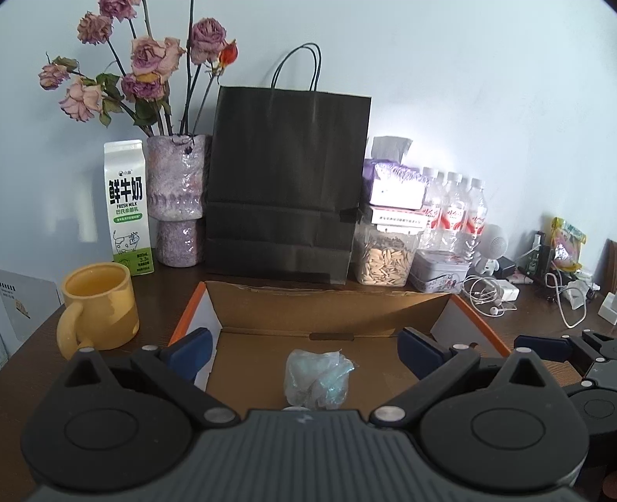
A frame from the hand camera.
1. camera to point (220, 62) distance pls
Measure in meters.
Roughly 0.302 m
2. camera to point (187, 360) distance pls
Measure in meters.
Roughly 0.106 m
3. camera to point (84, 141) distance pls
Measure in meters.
Roughly 0.509 m
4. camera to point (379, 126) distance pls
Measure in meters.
Roughly 0.543 m
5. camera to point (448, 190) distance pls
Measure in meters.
Roughly 0.568 m
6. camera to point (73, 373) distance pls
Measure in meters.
Roughly 0.062 m
